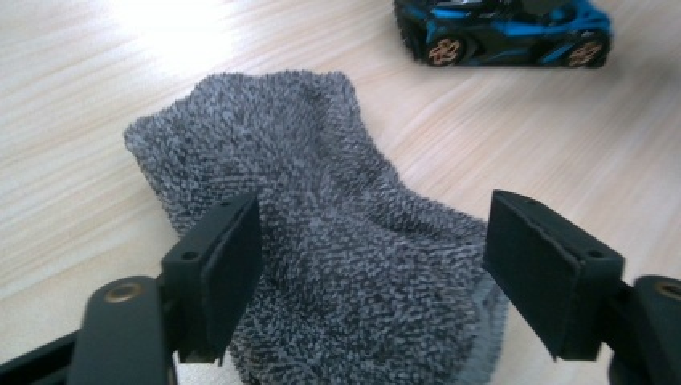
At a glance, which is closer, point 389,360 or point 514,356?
point 389,360

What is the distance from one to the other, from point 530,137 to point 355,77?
0.101 m

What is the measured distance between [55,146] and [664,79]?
0.349 m

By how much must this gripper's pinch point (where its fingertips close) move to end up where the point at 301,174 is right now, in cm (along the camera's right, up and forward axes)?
(-2.5, 1.5, 2.0)

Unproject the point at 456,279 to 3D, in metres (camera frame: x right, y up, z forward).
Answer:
(0.035, -0.026, 0.105)

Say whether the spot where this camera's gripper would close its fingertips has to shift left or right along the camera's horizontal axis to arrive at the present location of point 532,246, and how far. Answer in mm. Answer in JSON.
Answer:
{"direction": "right", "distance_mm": 33}

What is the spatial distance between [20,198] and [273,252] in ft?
0.382

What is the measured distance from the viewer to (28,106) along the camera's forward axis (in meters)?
0.166

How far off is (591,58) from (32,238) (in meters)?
0.307

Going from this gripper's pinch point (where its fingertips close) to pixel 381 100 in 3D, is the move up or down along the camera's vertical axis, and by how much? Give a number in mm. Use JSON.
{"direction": "up", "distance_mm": 58}

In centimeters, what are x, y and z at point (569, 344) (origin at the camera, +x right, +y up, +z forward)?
(4.4, -2.9, 6.7)

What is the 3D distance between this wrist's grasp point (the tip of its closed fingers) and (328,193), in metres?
0.026

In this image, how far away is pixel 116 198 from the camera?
0.147 metres

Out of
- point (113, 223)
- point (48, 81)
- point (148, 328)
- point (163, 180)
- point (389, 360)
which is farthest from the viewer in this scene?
point (48, 81)

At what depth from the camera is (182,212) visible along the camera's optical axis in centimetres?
11.4

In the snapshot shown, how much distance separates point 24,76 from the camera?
0.175 metres

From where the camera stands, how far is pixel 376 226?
0.424 ft

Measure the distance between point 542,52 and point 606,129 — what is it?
5.8 centimetres

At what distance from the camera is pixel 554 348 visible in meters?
0.069

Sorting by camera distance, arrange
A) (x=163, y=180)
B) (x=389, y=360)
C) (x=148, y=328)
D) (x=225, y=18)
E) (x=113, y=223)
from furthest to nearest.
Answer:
(x=225, y=18) → (x=113, y=223) → (x=163, y=180) → (x=389, y=360) → (x=148, y=328)

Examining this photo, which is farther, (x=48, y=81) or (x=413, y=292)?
(x=48, y=81)

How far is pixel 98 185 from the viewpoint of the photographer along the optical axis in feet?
0.489

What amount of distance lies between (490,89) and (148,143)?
18.1cm

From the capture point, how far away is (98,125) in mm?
165

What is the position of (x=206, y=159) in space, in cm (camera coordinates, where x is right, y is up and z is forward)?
(-4.7, 1.2, 12.2)

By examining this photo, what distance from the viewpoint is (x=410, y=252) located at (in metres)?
0.112

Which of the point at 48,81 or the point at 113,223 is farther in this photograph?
the point at 48,81
